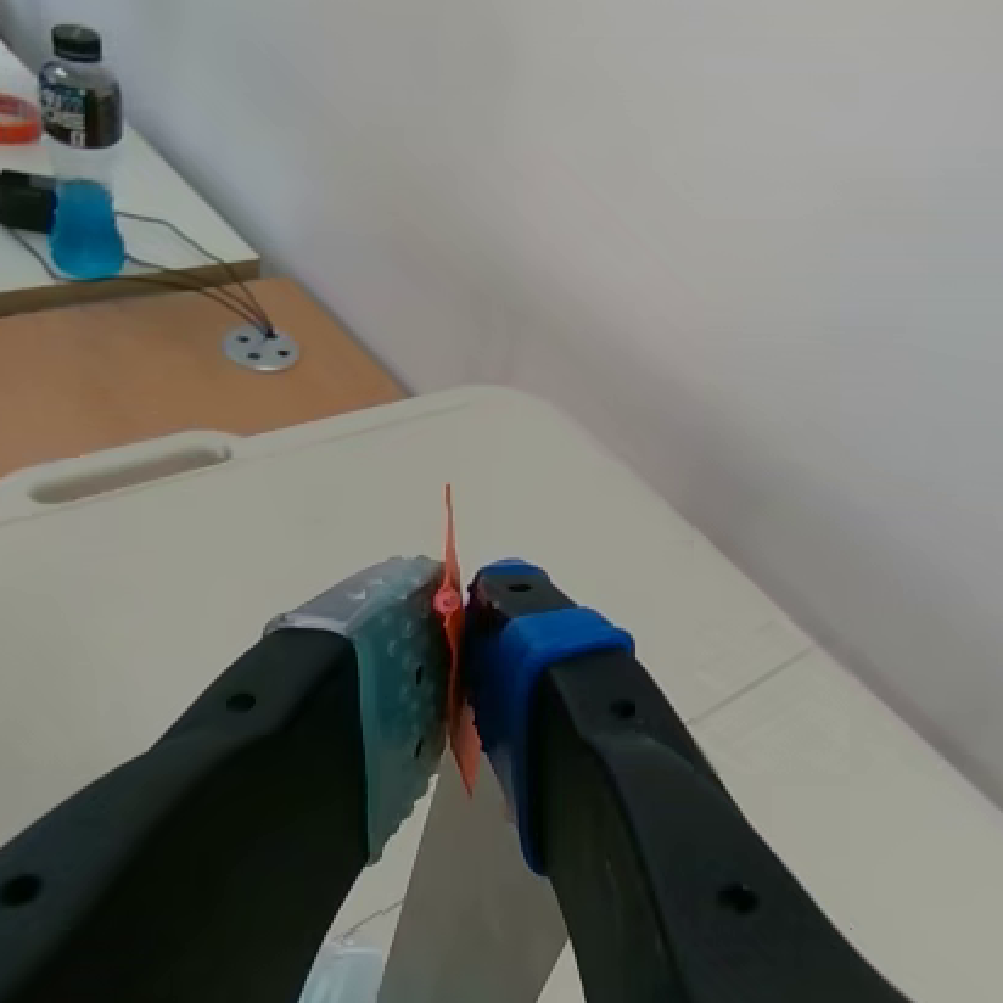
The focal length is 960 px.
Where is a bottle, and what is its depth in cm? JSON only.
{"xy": [81, 93], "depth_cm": 81.3}
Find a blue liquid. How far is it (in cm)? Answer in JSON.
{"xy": [86, 239], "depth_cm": 91.7}
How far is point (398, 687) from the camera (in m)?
0.114
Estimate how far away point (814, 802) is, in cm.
45.6
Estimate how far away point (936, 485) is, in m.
0.605
